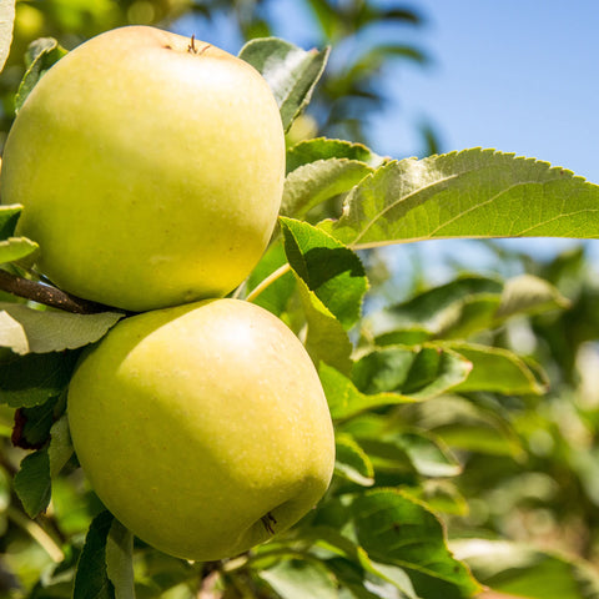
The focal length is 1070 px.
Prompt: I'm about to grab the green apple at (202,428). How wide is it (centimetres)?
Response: 7.1 centimetres

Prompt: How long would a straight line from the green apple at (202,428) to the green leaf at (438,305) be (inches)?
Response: 7.6 inches

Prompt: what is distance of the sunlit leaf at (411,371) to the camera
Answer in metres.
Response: 0.358 metres

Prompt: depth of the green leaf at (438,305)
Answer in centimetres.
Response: 44.4 centimetres

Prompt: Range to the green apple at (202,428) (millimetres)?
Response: 272 millimetres

